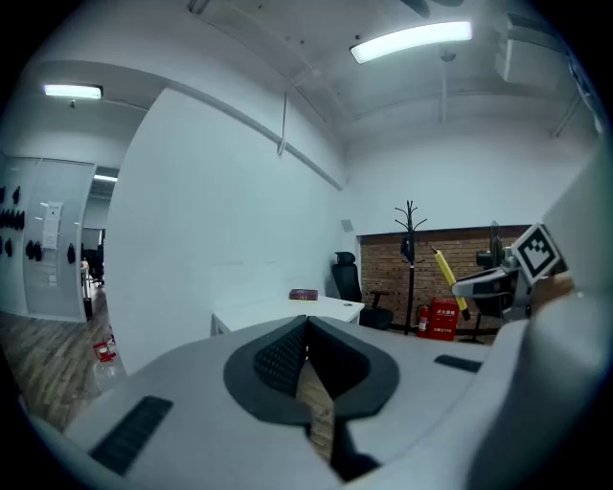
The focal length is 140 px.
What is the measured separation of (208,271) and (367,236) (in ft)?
7.205

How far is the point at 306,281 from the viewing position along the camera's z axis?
1.437 m

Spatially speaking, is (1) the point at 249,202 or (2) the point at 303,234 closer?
(1) the point at 249,202

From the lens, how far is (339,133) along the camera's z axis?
2.181 m

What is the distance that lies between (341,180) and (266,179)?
145.6cm

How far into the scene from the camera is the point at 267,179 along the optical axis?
110.9cm

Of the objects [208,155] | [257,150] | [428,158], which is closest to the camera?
[208,155]

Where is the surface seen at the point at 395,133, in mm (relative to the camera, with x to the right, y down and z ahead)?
(1525, -1931, 1898)

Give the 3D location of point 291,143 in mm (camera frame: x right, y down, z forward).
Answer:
(-150, -1018, 1263)

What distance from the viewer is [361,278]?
7.416 ft

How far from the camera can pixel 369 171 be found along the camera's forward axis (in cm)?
212.6

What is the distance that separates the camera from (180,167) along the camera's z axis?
0.602m

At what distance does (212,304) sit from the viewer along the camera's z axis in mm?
732

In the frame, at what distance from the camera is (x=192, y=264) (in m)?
0.672

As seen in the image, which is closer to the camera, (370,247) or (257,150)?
(257,150)

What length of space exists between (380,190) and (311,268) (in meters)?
1.613

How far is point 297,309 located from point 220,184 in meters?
0.952

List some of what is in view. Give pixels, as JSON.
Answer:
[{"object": "knife", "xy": [449, 278]}]
